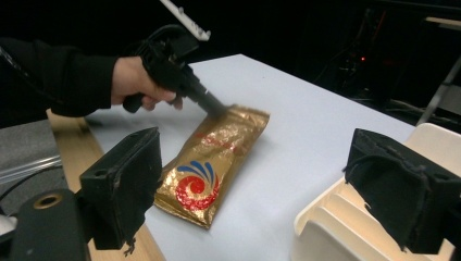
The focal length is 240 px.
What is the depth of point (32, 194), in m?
1.041
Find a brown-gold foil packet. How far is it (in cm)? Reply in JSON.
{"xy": [199, 174], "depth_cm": 28.2}
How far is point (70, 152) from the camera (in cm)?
36.5
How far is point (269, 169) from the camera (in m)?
0.338
